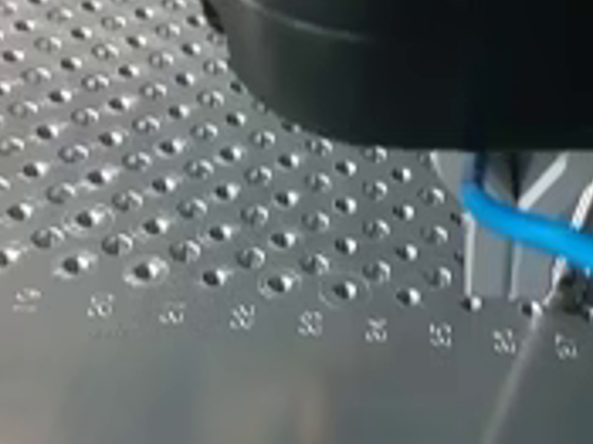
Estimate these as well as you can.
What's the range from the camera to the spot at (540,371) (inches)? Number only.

11.9

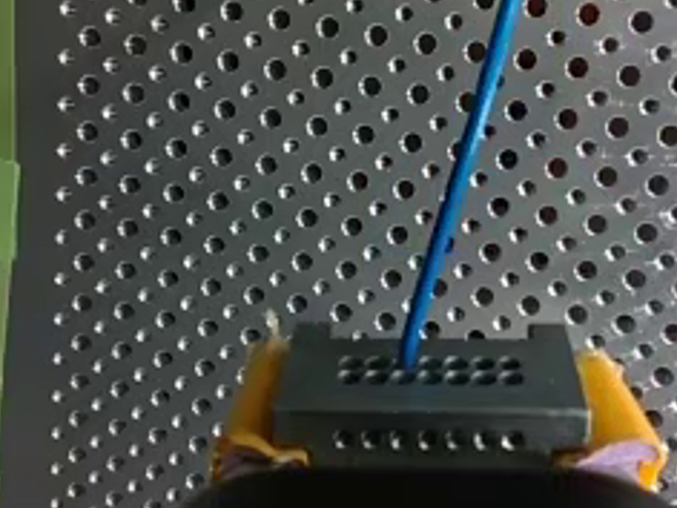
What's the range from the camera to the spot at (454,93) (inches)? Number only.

13.5

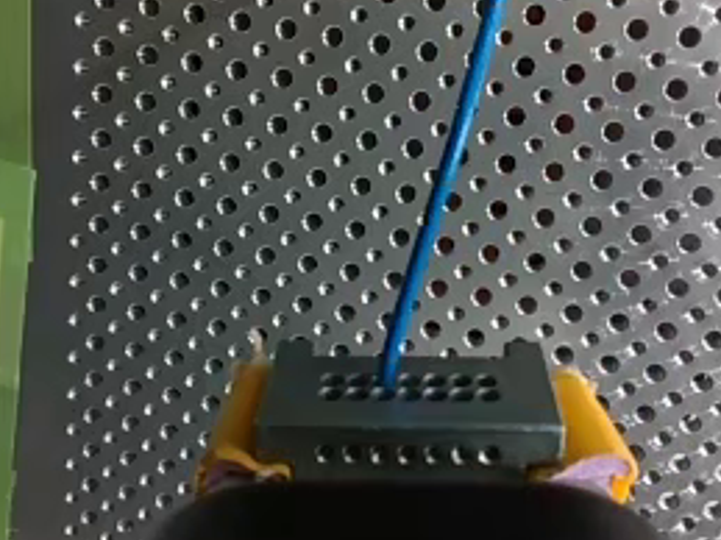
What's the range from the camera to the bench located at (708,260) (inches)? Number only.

13.5

